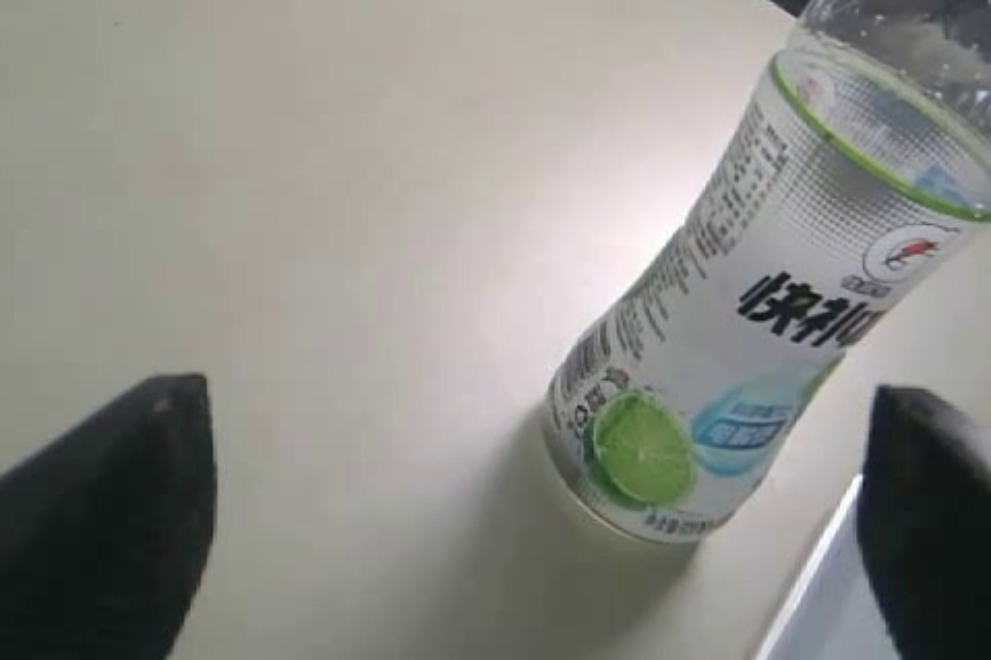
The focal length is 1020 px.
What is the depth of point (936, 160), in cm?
23.7
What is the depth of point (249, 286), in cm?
30.9
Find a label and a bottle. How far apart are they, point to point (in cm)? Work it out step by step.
Label: pixel (679, 394), depth ≈ 28.3 cm
Bottle: pixel (938, 69), depth ≈ 23.4 cm
Offset across the image ≈ 10.0 cm
Depth offset = 28.3 - 23.4 = 4.9 cm
Total distance = sqrt(offset across the image^2 + depth offset^2) = sqrt(10.0^2 + 4.9^2) = 11.1 cm
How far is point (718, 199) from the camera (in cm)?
27.4
